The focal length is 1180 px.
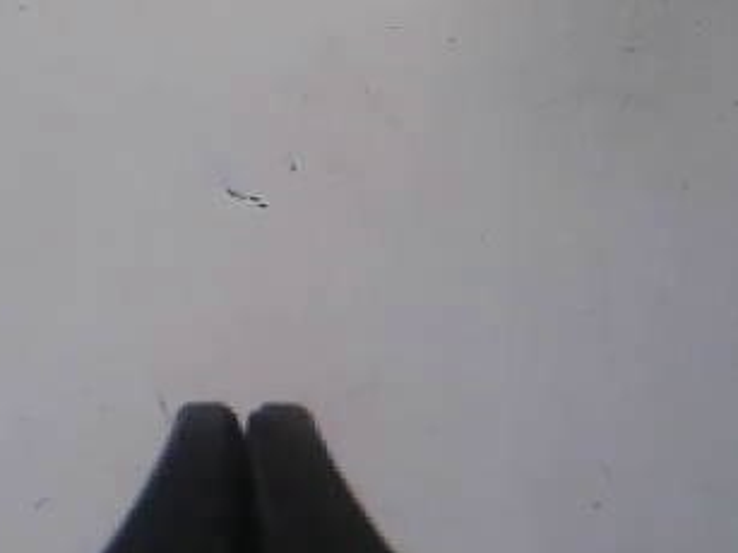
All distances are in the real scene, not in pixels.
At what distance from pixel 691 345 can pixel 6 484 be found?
15.6 cm

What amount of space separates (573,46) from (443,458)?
0.469ft

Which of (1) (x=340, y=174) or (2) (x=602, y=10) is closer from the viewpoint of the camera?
(1) (x=340, y=174)

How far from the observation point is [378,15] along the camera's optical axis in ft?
1.198

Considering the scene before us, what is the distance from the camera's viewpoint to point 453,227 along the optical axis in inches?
12.01

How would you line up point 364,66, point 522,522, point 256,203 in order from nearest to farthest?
point 522,522, point 256,203, point 364,66

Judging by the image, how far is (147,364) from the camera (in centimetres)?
28.2

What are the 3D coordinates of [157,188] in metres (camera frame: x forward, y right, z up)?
(0.322, -0.058, 0.024)

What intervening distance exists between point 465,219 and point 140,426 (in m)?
0.098

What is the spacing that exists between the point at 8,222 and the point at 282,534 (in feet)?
0.806

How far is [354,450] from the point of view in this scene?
0.264m

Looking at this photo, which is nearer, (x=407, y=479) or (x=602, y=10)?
(x=407, y=479)

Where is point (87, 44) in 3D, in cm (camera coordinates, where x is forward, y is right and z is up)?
(36.6, -8.9, 7.4)

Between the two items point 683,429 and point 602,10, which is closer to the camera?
point 683,429

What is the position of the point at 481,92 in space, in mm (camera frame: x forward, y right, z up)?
(339, 32, 52)

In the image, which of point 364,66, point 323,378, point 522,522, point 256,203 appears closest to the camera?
point 522,522

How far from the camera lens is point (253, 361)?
0.922ft

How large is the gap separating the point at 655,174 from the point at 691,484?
3.54 inches

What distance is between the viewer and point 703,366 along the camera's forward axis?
27.5 cm

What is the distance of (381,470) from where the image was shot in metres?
0.261

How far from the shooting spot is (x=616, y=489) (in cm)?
25.5

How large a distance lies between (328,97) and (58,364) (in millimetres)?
113

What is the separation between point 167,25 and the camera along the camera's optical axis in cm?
37.1
